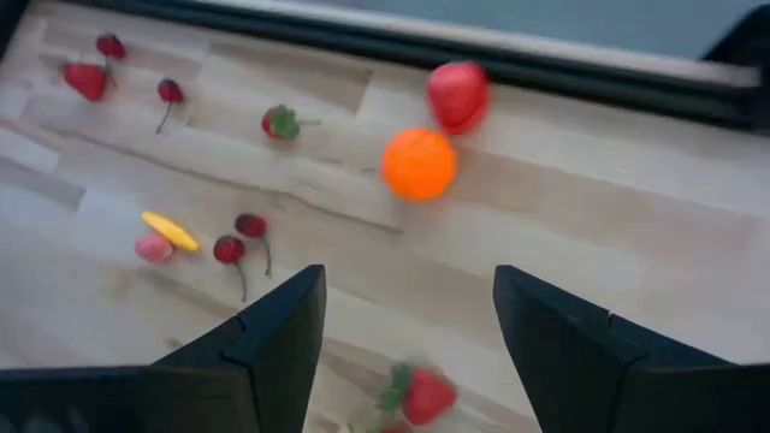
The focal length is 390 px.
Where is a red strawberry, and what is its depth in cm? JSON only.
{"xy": [84, 76], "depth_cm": 37.8}
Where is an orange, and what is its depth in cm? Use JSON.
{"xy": [418, 158], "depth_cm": 26.1}
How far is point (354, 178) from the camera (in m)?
0.309
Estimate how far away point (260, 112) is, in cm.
34.4
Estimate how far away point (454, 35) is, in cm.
29.7
